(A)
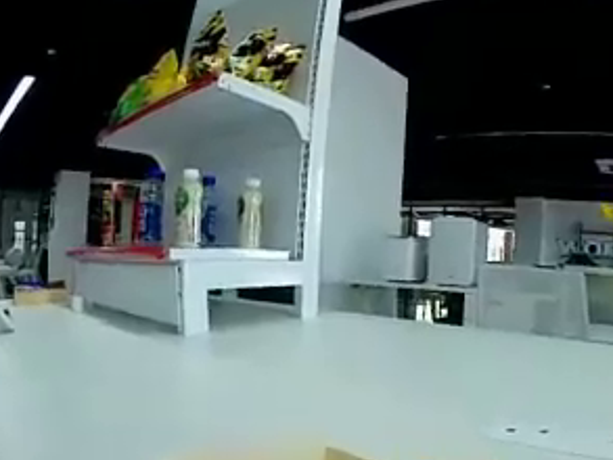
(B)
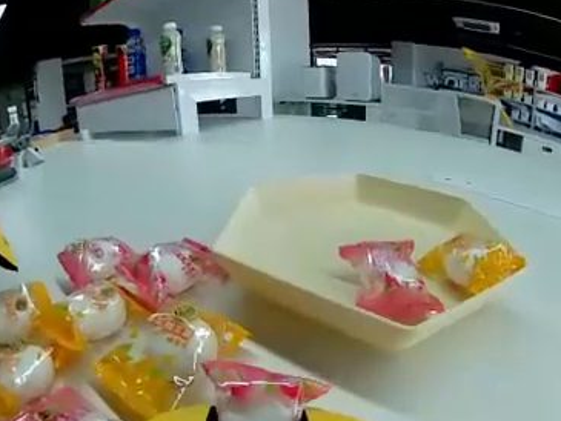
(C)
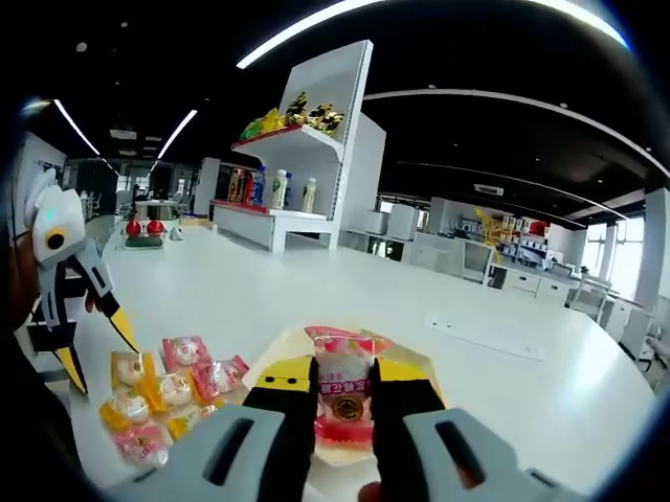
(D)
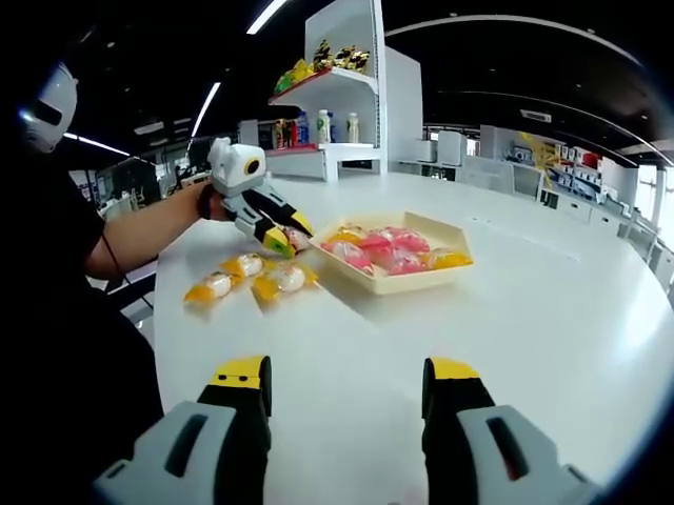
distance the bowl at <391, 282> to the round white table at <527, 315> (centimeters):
15.8
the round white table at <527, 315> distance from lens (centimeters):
17.1
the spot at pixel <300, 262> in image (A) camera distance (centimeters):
107.1
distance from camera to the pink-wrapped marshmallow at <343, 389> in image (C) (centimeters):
8.6
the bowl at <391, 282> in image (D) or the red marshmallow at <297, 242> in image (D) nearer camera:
bowl
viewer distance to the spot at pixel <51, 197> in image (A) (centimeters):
536.8
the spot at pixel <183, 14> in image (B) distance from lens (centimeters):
99.1
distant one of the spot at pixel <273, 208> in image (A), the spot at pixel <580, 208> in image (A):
spot at pixel <580, 208> in image (A)
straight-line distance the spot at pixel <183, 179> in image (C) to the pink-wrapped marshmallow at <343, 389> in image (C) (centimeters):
646.1
